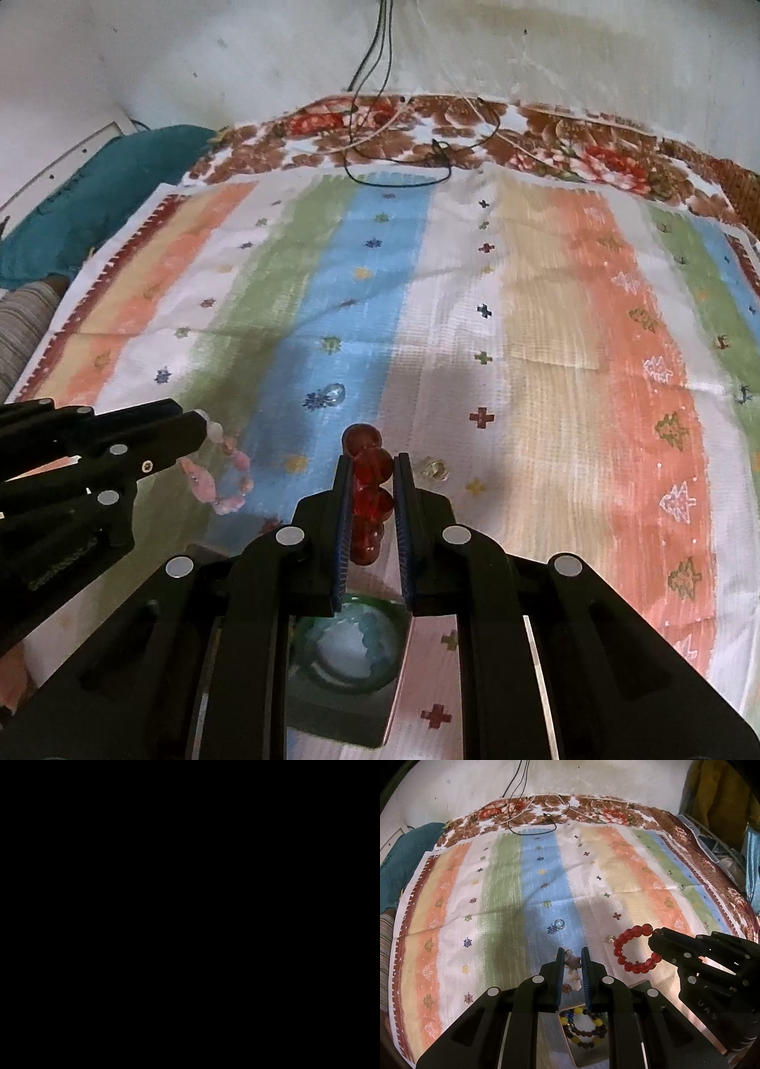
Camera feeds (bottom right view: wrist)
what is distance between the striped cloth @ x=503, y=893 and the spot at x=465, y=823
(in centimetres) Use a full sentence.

Taking depth into account, the striped cloth @ x=503, y=893 and the spot at x=465, y=823 are 61.6 cm apart.

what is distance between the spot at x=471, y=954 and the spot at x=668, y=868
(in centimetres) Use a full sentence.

Taking depth into account, the spot at x=471, y=954 and the spot at x=668, y=868 are 69.0 cm apart.

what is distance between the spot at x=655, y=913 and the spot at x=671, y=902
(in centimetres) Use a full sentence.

Taking depth into account, the spot at x=655, y=913 and the spot at x=671, y=902 are 9.7 cm apart.

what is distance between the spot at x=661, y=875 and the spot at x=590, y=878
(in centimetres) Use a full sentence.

Taking depth into account, the spot at x=661, y=875 and the spot at x=590, y=878 are 27.1 cm apart.

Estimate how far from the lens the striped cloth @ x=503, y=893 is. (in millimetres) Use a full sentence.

The striped cloth @ x=503, y=893 has a depth from the camera of 322 mm.

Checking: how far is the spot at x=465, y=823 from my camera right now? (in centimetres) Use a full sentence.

Along the camera's viewing axis, the spot at x=465, y=823 is 49.6 cm out.

